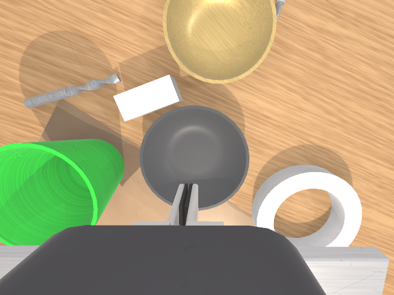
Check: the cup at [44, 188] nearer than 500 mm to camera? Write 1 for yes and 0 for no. 1
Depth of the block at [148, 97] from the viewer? 187 mm
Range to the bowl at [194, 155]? 225 mm
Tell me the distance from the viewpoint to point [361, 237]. 245 mm
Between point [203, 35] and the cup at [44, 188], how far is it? 211 mm
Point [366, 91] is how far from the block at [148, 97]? 220 mm
